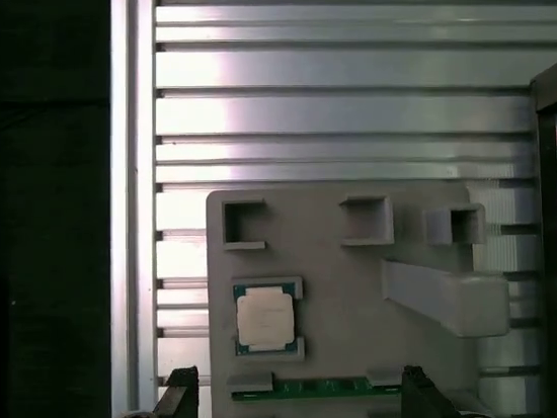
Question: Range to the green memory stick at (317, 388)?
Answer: 12.0 inches or so.

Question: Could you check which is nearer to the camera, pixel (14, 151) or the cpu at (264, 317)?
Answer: The cpu at (264, 317) is closer.

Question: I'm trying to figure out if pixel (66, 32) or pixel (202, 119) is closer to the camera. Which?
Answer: Pixel (202, 119).

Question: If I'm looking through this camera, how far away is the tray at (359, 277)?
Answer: It's 12.9 inches away.

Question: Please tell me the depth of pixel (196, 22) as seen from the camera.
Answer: It's about 13.7 inches away.

